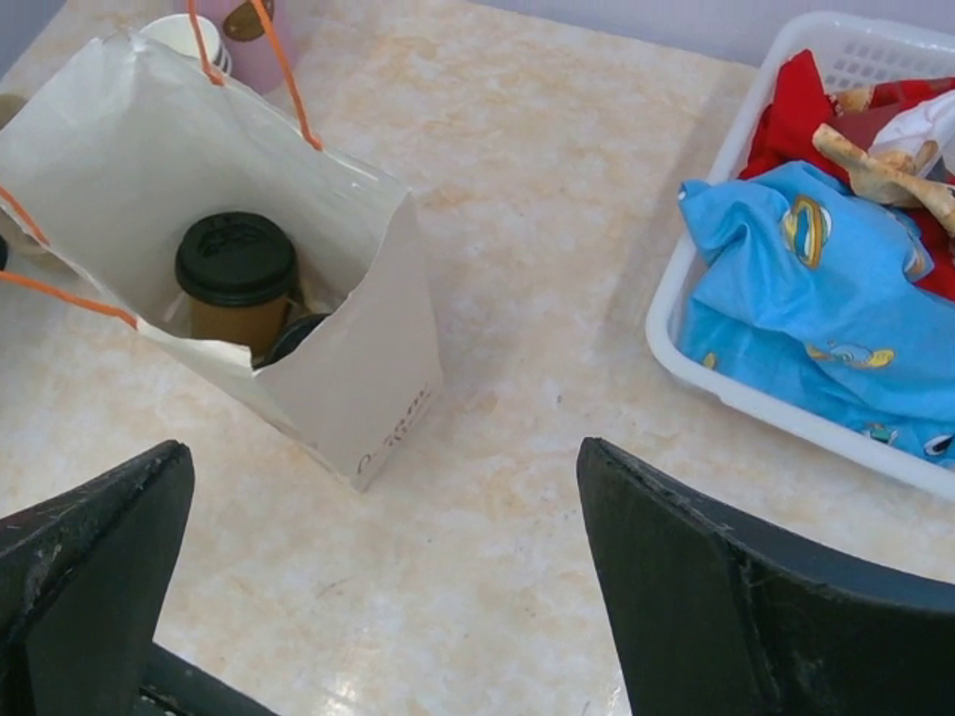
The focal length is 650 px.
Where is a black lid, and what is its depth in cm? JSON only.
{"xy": [236, 252], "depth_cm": 47.1}
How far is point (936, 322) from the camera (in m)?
0.399
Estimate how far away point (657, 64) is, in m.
0.645
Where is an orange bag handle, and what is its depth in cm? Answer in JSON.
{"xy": [209, 67], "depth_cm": 34.0}
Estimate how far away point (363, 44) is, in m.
0.704
